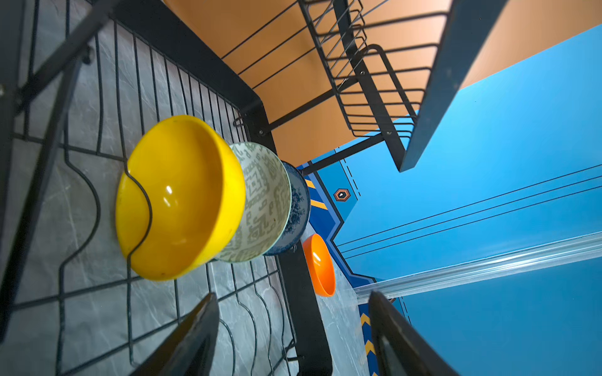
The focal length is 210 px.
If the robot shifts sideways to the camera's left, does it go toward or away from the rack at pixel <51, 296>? Toward.
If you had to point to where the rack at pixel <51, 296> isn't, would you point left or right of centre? Right.
